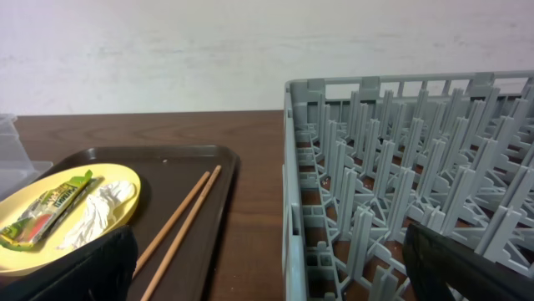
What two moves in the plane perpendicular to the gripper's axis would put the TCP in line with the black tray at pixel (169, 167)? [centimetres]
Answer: The alignment correction needed for the black tray at pixel (169, 167) in the gripper frame is 15.3 cm left and 13.4 cm down.
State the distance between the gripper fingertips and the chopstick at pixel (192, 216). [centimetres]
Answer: I estimate 25.5 cm.
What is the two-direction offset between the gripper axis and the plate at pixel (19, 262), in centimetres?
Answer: Aligning the claw with the plate at pixel (19, 262) in the end effector's frame takes 26.1 cm left and 15.7 cm down.
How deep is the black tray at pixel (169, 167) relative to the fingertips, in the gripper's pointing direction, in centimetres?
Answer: 30.6 cm more.
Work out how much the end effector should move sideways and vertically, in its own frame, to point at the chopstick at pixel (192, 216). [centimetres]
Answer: The in-plane displacement from the gripper axis to the chopstick at pixel (192, 216) amounts to 8.9 cm left and 14.0 cm down.
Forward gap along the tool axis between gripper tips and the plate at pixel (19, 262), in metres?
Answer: Approximately 0.136 m.
